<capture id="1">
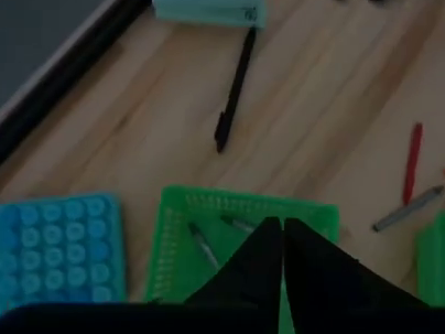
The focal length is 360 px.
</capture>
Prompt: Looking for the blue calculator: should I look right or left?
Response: Left.

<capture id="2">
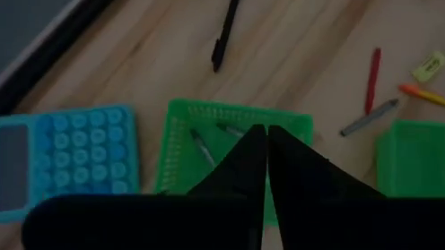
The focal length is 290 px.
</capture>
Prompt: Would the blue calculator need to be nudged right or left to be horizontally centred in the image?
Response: Right.

